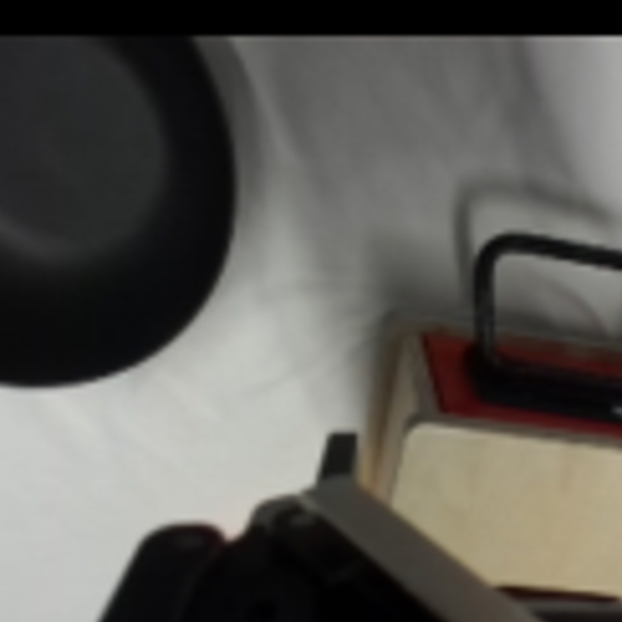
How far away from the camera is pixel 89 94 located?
0.289 meters

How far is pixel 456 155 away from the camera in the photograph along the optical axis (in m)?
0.283

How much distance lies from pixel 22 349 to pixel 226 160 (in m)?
0.124

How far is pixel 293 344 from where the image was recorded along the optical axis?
0.320 meters

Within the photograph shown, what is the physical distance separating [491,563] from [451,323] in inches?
4.80

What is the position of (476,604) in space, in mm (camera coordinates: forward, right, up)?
(74, 21, -38)

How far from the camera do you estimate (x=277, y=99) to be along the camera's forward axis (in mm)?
282

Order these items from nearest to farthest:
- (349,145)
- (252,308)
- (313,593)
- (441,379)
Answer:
(313,593) → (441,379) → (349,145) → (252,308)

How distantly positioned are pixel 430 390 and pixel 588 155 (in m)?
0.136

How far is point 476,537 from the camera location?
0.226 meters

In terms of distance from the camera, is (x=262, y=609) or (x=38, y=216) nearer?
(x=262, y=609)

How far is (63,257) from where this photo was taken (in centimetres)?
31.2

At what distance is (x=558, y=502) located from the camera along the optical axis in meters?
0.218

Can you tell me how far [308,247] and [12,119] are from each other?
136 millimetres

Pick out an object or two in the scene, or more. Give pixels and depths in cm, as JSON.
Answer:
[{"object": "drawer", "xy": [548, 471], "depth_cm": 21.4}]

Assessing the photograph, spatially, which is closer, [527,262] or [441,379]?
[441,379]

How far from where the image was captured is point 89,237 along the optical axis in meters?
0.309

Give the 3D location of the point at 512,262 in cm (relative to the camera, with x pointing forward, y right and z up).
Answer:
(29.6, 9.9, 2.4)
